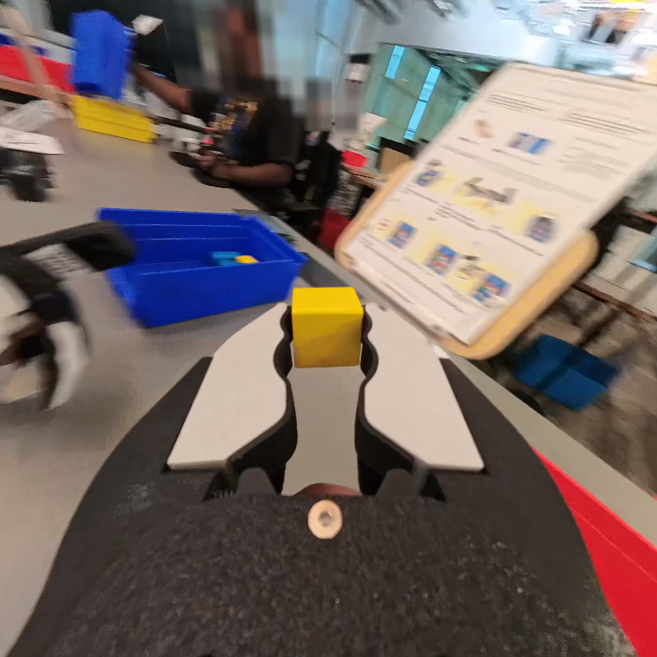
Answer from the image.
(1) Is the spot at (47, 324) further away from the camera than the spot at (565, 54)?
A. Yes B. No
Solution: B. No
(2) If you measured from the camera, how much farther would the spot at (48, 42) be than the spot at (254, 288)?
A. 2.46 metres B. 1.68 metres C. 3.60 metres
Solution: A. 2.46 metres
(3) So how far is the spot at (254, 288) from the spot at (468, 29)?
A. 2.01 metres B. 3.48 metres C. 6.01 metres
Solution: C. 6.01 metres
